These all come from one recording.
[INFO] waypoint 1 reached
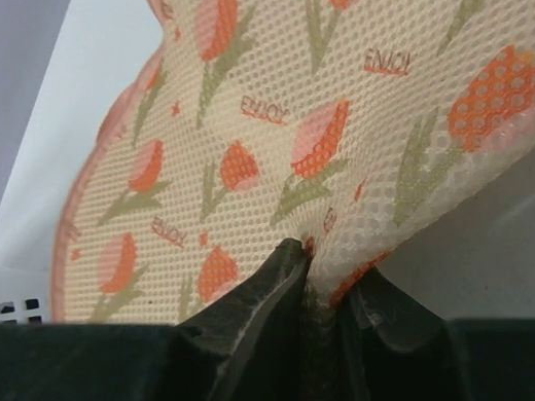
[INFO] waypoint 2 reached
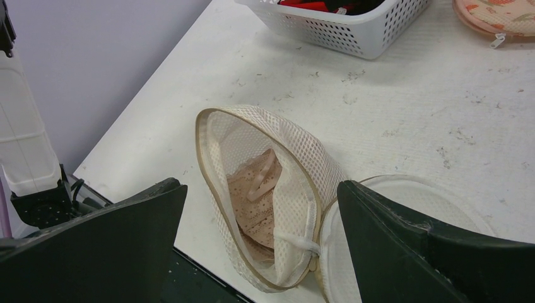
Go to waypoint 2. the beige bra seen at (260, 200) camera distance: 34.0 centimeters
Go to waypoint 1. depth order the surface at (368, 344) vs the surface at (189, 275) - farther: the surface at (189, 275)
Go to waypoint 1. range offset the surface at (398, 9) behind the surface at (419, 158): 2.0 centimeters
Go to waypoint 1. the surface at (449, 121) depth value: 10.0 centimeters
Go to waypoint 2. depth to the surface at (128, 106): 73.7 centimeters
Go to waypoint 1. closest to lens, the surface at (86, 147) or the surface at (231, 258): the surface at (231, 258)
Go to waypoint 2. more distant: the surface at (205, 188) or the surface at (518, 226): the surface at (205, 188)
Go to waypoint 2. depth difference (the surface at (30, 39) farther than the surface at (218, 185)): 30.7 centimeters
